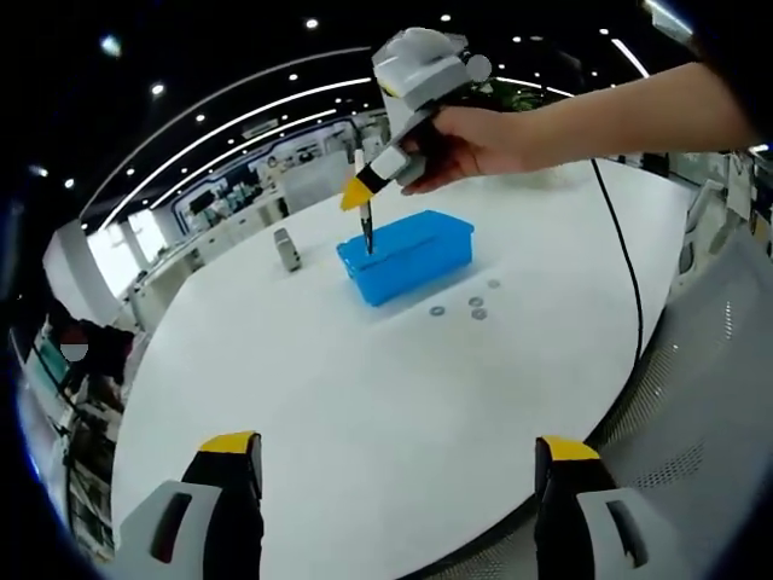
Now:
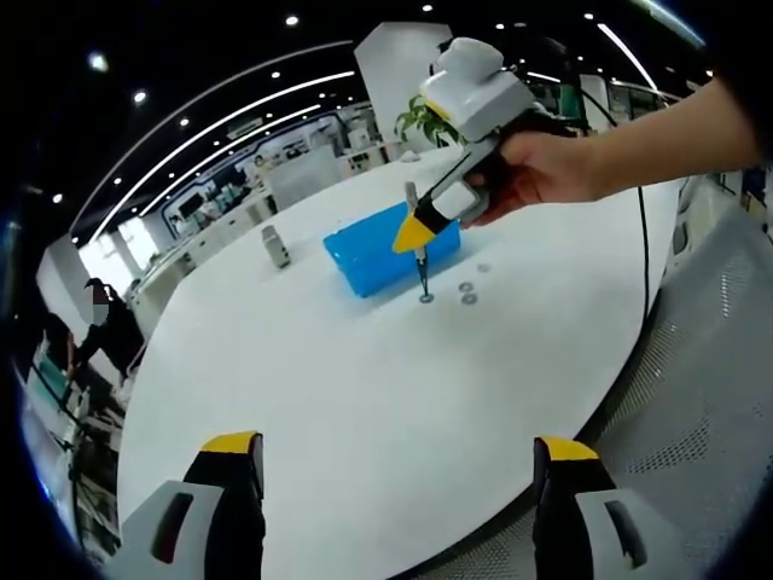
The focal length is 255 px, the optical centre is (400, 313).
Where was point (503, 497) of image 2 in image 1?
[502, 508]
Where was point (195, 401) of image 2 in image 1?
[197, 398]
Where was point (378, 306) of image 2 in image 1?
[389, 316]
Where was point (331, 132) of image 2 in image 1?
[345, 137]
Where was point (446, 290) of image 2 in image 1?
[456, 304]
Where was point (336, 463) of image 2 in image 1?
[339, 468]
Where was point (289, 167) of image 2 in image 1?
[301, 170]
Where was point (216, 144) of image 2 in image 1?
[231, 142]
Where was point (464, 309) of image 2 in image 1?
[473, 324]
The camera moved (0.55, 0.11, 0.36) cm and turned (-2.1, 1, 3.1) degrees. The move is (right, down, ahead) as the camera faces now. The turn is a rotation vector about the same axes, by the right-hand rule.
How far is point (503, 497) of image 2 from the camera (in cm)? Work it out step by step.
Same point in image 1: (502, 508)
Lens distortion: too large to triangulate
Depth by eye ~ 12.1 cm
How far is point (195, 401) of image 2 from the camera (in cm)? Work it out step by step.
Same point in image 1: (197, 398)
Lens distortion: too large to triangulate
Depth by eye ~ 25.4 cm
